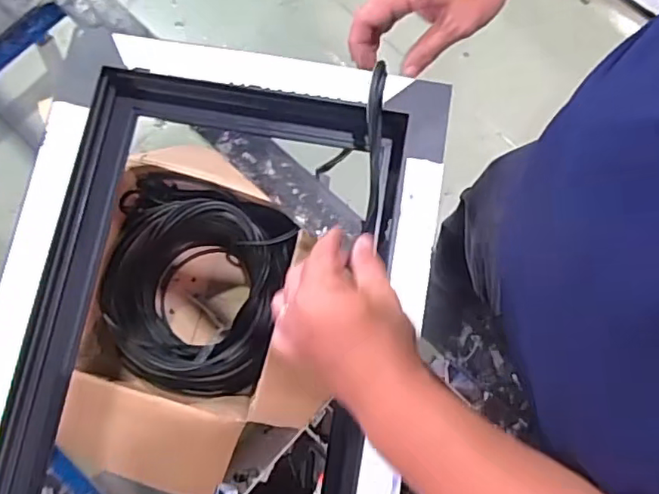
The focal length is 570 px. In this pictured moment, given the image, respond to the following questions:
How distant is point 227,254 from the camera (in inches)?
52.84

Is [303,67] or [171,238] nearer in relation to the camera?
[303,67]

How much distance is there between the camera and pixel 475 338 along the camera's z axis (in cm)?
50.3

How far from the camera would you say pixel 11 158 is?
4.583 feet

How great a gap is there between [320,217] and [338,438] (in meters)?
0.195

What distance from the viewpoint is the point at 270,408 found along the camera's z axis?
41.96 inches

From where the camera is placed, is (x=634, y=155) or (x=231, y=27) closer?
(x=634, y=155)

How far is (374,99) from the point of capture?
1.629ft

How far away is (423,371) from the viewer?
36.7 cm

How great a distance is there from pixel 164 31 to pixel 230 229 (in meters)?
0.602

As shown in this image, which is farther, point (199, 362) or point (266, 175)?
point (199, 362)

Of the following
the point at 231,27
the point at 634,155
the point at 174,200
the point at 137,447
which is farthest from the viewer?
the point at 231,27

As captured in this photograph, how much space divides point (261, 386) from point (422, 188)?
67.6 centimetres

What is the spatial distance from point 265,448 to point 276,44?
39.30 inches

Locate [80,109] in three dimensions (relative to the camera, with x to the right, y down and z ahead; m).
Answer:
(-0.216, -0.119, 0.494)

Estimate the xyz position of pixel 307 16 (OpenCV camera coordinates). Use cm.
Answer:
(-5.7, -61.2, 150.6)

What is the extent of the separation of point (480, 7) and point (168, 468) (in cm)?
101.4

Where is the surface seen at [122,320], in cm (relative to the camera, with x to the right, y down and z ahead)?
(-44.2, 15.7, 122.5)

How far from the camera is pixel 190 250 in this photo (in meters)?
1.332

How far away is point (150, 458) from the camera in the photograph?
1.116 metres

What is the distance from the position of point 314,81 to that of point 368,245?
15.7 cm

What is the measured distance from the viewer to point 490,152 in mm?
1425

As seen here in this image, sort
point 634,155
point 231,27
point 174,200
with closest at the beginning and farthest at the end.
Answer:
point 634,155 → point 174,200 → point 231,27
